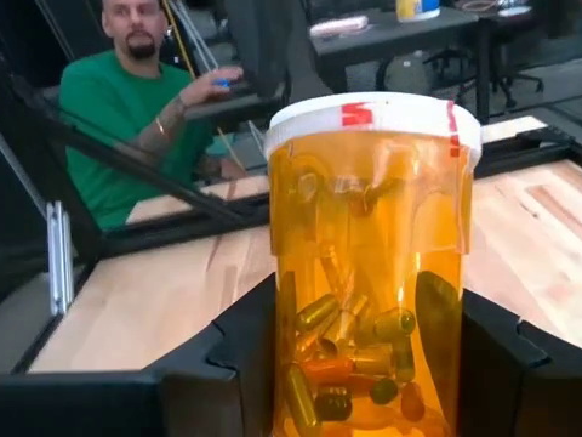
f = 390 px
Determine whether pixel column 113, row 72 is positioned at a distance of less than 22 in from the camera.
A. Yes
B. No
B
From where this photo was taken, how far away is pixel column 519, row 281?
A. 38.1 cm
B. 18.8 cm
A
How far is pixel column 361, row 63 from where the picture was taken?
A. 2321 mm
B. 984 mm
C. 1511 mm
B
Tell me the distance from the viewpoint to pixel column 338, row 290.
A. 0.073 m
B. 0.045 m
A
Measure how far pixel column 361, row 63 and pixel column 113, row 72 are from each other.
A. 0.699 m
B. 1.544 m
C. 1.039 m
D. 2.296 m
A
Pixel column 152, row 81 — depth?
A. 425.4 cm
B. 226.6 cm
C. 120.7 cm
C
